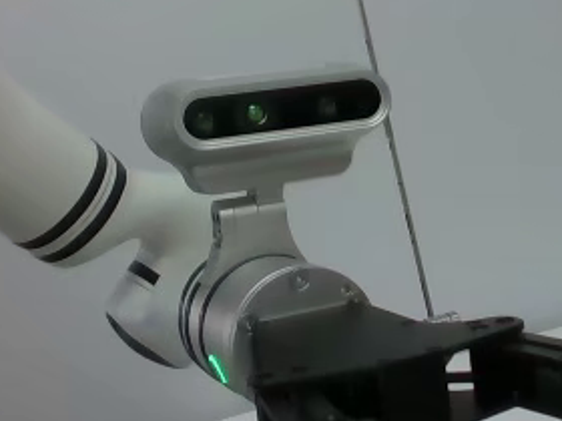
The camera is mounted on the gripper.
1. What's the camera's distance to the spot at pixel (89, 181)?
60.6 cm
2. Estimate depth: the spot at pixel (47, 37).
84.5 cm
3. Please tell me whether the spot at pixel (255, 315) or the spot at pixel (556, 285) is farther from the camera.
The spot at pixel (556, 285)
4. Is the spot at pixel (227, 283) further back in the scene than the spot at pixel (61, 307)? (yes/no)
No
5. Find the distance between the spot at pixel (358, 15) and the camera.
85.6 cm
